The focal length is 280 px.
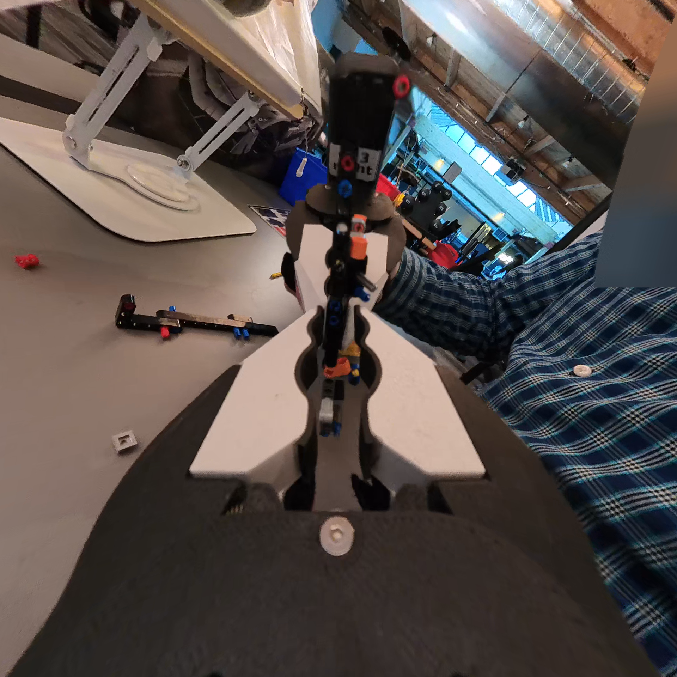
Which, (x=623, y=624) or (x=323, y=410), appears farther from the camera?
(x=323, y=410)

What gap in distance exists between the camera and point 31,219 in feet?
0.666

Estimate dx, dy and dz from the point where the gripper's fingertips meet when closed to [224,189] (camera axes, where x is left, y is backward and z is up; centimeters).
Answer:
(18.8, -31.7, 23.0)

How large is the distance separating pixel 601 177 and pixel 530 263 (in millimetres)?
4501

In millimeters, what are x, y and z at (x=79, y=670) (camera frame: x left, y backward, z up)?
(33, -36, -43)

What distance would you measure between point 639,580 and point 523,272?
0.320 meters

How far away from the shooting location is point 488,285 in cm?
39.5

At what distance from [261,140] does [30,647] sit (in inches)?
27.61

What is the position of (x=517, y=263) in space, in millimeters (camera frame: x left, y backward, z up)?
(-3079, -4887, 1289)

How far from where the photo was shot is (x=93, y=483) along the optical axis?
0.415 feet

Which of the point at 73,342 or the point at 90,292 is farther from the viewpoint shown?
the point at 90,292

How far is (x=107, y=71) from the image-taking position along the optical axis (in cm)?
22.7

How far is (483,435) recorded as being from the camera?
0.071m

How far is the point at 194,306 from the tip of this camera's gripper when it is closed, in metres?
0.153

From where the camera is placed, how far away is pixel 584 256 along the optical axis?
1.096 ft

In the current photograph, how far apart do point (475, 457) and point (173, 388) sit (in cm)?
17.7

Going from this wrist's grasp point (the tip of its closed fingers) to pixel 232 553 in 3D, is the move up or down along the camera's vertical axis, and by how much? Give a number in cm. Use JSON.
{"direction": "down", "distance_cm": 5.1}

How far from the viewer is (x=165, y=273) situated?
24.8cm

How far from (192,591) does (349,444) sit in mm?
203

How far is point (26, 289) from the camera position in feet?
0.550

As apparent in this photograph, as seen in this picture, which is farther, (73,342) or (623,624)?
(73,342)

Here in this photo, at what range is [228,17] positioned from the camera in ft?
0.686

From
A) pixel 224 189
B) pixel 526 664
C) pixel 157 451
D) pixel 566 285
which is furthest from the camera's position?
pixel 224 189

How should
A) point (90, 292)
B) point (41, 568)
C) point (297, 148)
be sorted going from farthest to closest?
point (297, 148) > point (90, 292) > point (41, 568)

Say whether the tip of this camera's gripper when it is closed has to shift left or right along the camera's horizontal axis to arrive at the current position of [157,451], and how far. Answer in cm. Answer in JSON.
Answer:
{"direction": "left", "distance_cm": 4.3}

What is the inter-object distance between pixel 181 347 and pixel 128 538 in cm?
17.2

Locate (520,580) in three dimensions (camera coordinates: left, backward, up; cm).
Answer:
(-2.8, -4.4, -3.8)
